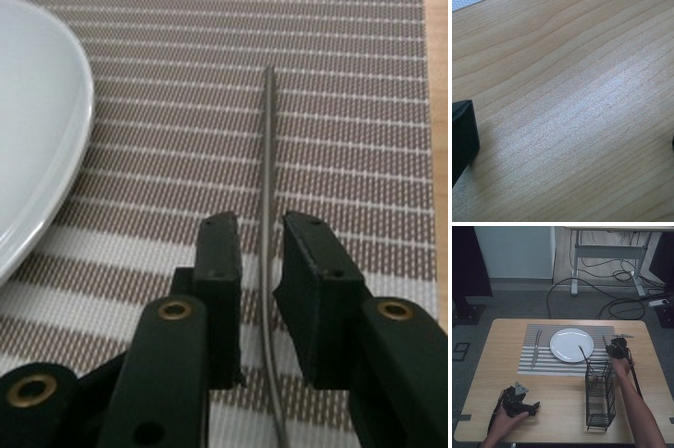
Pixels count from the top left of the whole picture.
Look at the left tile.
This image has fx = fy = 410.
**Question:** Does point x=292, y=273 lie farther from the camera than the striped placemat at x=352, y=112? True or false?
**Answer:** False

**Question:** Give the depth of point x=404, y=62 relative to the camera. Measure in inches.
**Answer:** 6.6 inches

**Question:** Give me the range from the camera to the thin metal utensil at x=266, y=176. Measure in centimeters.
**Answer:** 14.3 centimeters

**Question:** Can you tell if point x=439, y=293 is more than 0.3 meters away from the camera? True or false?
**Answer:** False

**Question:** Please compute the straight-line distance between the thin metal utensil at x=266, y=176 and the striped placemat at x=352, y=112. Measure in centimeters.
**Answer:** 4.6 centimeters

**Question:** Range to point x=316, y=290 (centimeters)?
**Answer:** 7.5 centimeters

